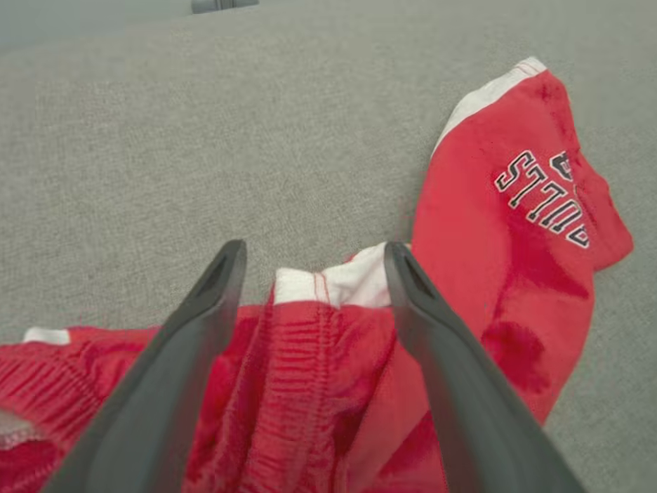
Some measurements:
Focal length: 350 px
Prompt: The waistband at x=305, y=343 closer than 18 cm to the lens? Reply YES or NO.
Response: YES.

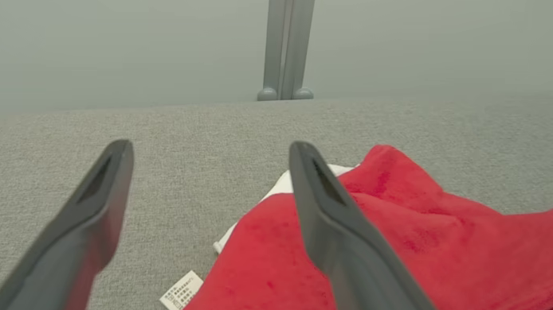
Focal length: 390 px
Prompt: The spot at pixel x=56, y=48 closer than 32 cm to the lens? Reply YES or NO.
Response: NO.

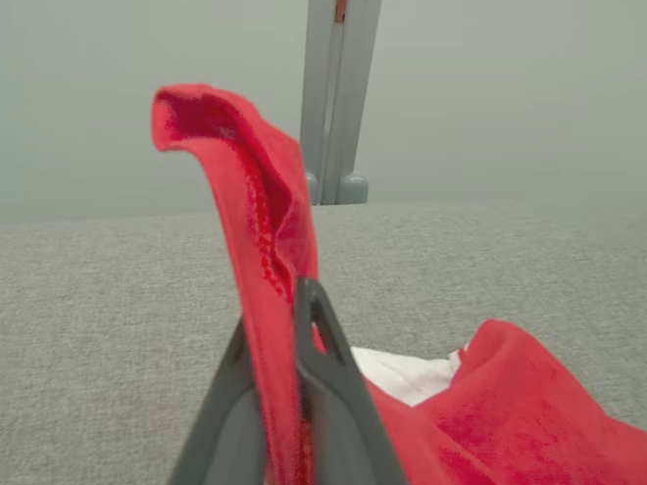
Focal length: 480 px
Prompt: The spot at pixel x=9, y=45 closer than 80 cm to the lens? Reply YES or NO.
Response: YES.

